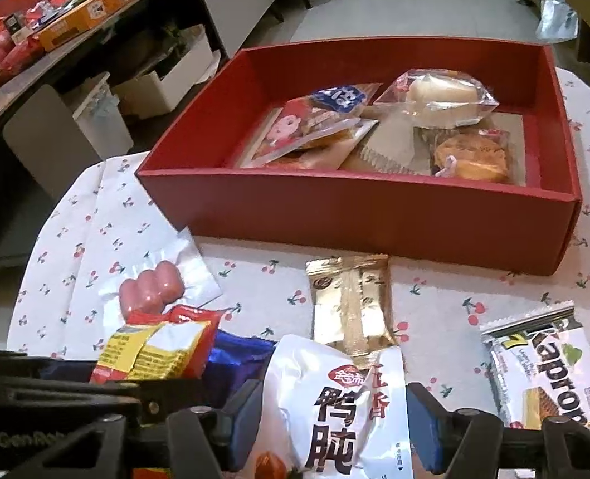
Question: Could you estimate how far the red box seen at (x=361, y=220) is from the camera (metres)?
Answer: It's roughly 0.246 metres from the lens.

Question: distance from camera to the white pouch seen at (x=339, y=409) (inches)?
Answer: Around 5.2 inches.

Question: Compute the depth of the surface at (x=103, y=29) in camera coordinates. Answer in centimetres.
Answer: Around 59.8 centimetres.

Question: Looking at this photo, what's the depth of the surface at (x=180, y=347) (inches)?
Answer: The depth is 7.2 inches.

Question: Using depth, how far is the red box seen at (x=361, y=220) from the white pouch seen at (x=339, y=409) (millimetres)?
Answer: About 136 millimetres.

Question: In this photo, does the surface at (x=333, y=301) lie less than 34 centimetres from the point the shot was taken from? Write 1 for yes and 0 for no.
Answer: 1

